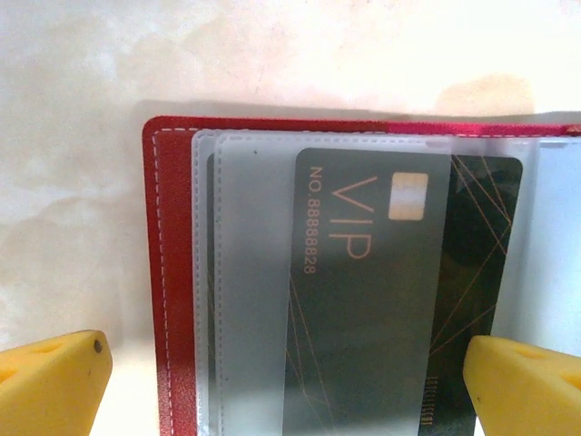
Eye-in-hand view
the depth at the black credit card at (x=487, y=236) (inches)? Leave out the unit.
3.5
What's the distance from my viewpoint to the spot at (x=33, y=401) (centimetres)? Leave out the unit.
6.7
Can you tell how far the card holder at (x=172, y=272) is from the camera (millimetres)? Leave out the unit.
91
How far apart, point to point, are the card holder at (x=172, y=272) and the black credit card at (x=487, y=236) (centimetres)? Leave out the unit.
8.0
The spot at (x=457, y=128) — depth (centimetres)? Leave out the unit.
8.7
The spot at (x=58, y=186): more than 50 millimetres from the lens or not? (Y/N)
Y
